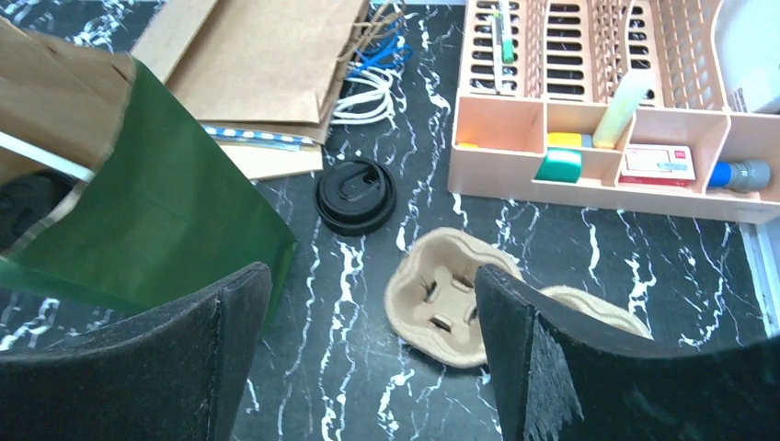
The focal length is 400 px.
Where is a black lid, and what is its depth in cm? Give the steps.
Position in the image: (356, 186)
Edges: (339, 163), (373, 231)
Span in the image = sqrt((373 - 339)**2 + (231 - 163)**2) = 76 px
Real span ~ 8.2 cm
Distance from the camera = focal length * real span / span in the image = 400 * 8.2 / 76 = 43.2 cm
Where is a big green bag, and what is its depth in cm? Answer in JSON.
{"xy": [155, 229], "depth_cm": 22.5}
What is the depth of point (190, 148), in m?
0.239
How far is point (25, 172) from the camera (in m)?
0.339
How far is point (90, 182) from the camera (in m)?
0.173
